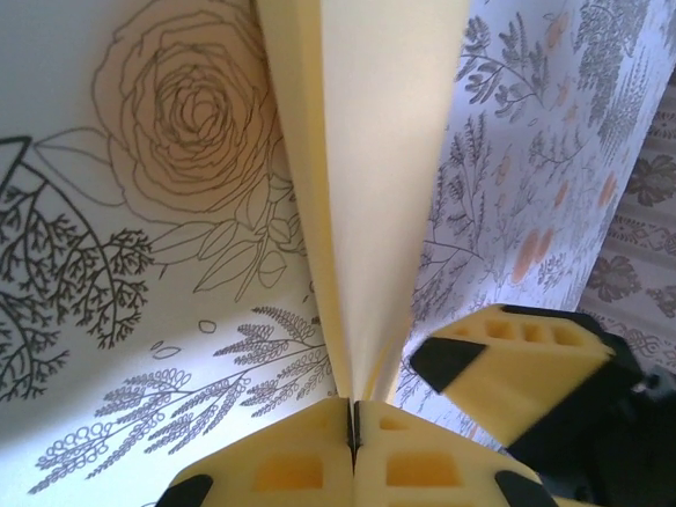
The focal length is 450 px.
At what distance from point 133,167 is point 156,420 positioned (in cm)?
5.7

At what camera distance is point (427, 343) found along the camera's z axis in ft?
0.512

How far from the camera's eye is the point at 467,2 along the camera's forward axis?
0.446 ft

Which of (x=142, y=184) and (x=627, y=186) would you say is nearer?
(x=142, y=184)

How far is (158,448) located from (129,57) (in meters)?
0.083

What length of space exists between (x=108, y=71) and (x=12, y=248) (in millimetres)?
30

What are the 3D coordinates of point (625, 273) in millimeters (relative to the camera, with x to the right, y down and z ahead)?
(387, 27, 595)

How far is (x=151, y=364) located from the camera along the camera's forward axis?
0.094m

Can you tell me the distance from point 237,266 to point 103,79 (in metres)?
0.047

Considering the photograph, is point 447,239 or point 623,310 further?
point 623,310

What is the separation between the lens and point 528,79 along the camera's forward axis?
7.63 inches

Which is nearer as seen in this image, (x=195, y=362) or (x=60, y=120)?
(x=60, y=120)

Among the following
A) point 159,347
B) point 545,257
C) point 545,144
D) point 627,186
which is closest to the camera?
point 159,347

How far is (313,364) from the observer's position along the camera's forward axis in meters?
0.141

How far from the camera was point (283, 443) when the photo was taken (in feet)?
0.235

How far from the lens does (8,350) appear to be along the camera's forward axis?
0.071 m

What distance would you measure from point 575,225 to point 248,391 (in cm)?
35.9

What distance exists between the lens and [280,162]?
0.101m

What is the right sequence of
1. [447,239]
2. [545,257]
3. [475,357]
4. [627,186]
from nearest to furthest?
[475,357] < [447,239] < [545,257] < [627,186]

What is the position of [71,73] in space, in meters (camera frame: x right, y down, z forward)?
(-0.038, -0.026, 0.065)

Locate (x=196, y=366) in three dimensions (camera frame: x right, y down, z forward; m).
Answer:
(-0.033, 0.026, 0.103)

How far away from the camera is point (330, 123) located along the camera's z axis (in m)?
0.096

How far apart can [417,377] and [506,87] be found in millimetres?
137
